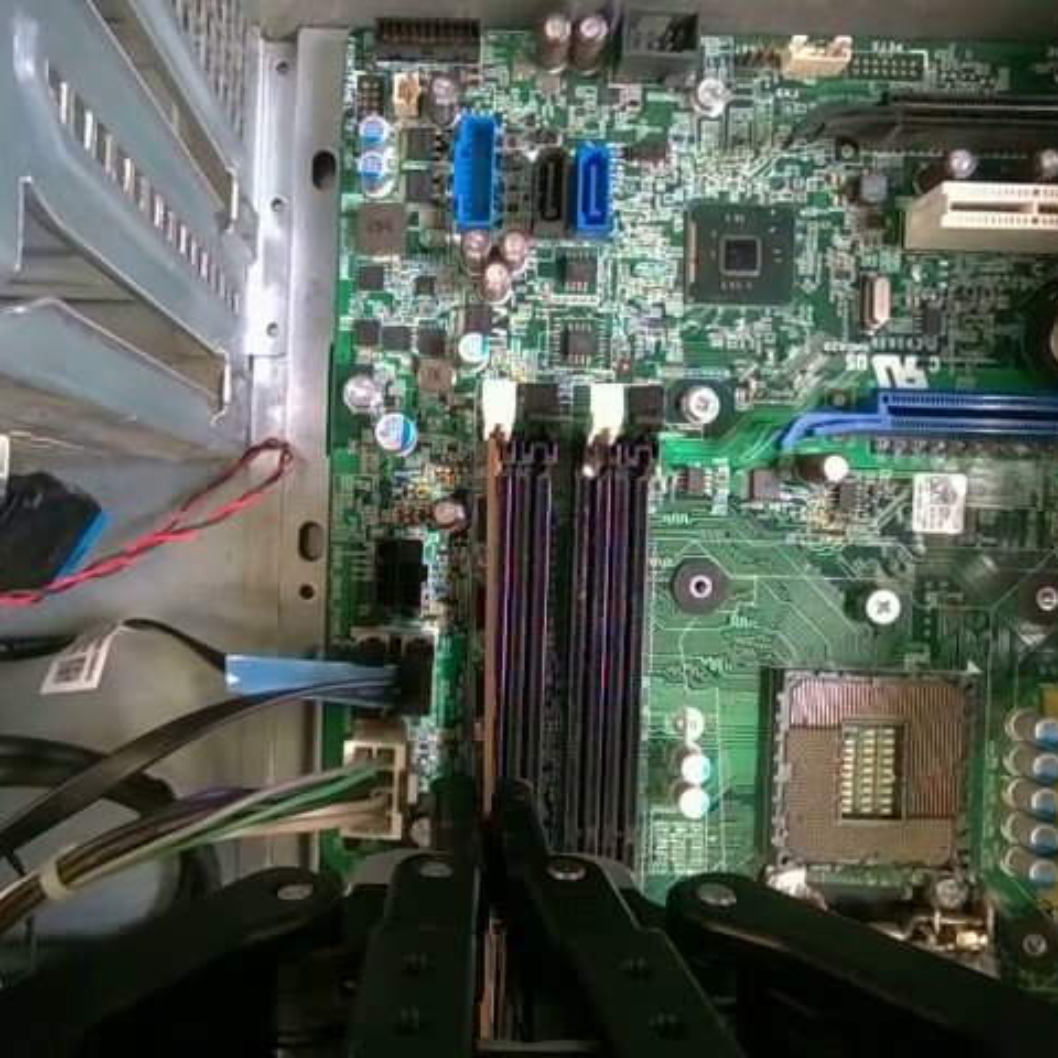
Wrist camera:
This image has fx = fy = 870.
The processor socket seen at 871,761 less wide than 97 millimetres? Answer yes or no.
Yes.

